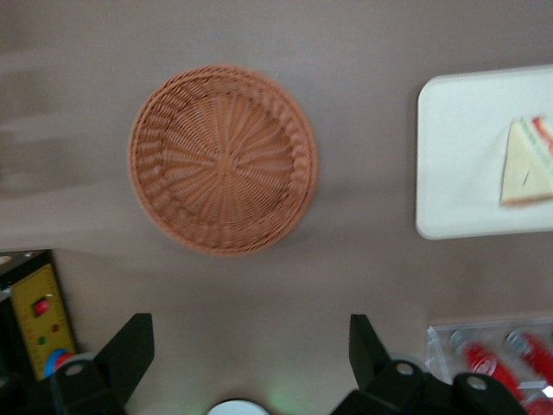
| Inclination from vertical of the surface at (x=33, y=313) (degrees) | 0 |
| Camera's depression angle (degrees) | 76 |
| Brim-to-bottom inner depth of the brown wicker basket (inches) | 1.9 |
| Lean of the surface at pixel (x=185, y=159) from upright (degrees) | 89 |
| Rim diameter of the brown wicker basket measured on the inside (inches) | 10.8 |
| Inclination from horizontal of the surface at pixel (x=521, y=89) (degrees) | 0 |
